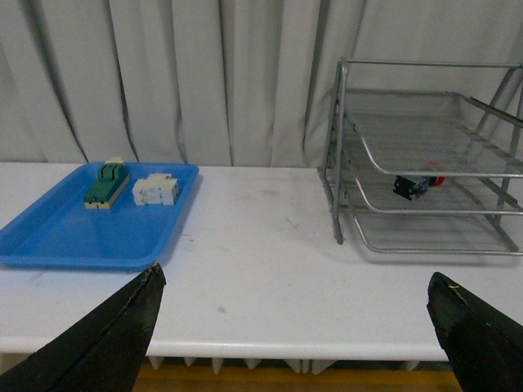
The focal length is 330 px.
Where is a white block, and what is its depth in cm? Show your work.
Position in the image: (156, 189)
Endpoints: (132, 189), (179, 189)
Apparent span = 179 − 132 = 47 px
Real span ≈ 8.6 cm
Distance from the camera = focal length × real span ÷ apparent span = 330 × 8.6 ÷ 47 = 60.4 cm
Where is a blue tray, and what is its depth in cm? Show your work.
Position in the image: (73, 236)
Endpoints: (21, 213), (179, 217)
Apparent span = √((179 − 21)² + (217 − 213)²) = 158 px
Real span ≈ 27.3 cm
Distance from the camera = focal length × real span ÷ apparent span = 330 × 27.3 ÷ 158 = 57.0 cm
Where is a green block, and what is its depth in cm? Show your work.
Position in the image: (106, 186)
Endpoints: (95, 180), (120, 194)
Apparent span = √((120 − 95)² + (194 − 180)²) = 29 px
Real span ≈ 5.7 cm
Distance from the camera = focal length × real span ÷ apparent span = 330 × 5.7 ÷ 29 = 64.9 cm
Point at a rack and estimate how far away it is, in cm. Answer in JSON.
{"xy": [339, 163], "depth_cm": 54.9}
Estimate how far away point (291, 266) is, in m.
0.490
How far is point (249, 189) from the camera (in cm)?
68.9
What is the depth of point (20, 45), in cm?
61.6
